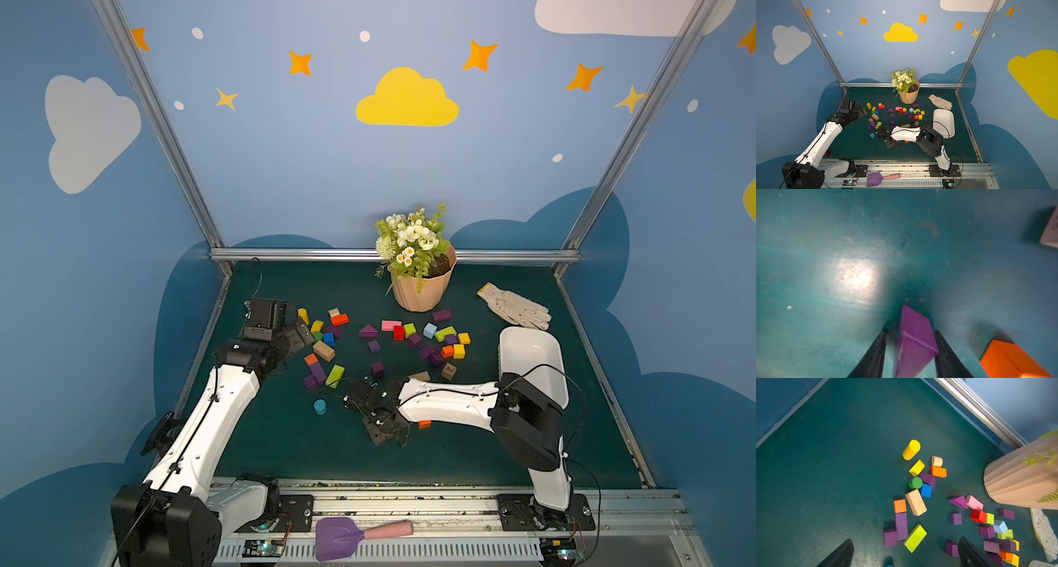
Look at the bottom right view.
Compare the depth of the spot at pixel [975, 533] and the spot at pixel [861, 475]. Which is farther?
the spot at pixel [975, 533]
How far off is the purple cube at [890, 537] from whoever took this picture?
about 23.7 cm
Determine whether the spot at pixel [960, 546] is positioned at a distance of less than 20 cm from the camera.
yes
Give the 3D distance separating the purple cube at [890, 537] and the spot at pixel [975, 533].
about 29.0 cm
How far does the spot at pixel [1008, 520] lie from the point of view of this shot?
about 40.3 cm
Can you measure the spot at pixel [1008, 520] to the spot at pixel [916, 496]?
about 40.1 cm
